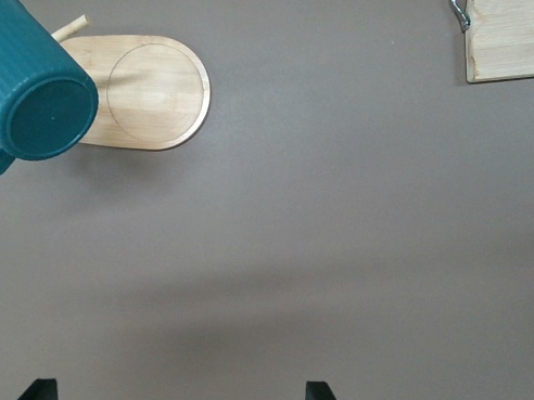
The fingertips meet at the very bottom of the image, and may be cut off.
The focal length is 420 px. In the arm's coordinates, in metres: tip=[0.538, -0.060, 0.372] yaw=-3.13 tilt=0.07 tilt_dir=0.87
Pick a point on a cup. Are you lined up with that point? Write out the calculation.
Cup: pixel (11, 79)
Where the gripper would land: (214, 238)
Error right in the image ≈ -0.111 m
Error up in the image ≈ 0.142 m
Image right, in the arm's axes = (cos(yaw), sin(yaw)) = (cos(-3.13), sin(-3.13)) = (-1.000, -0.012)
Image up, in the arm's axes = (-sin(yaw), cos(yaw)) = (0.012, -1.000)
Move = error right * image right + error up * image up = -0.111 * (-1.000, -0.012) + 0.142 * (0.012, -1.000) = (0.113, -0.141) m
Target = tip + move = (0.538, -0.060) + (0.113, -0.141) = (0.651, -0.201) m
Distance to move = sqrt(0.113^2 + (-0.141)^2) = 0.181 m
Lined up (within 0.02 m)? 0.181 >= 0.02, so no
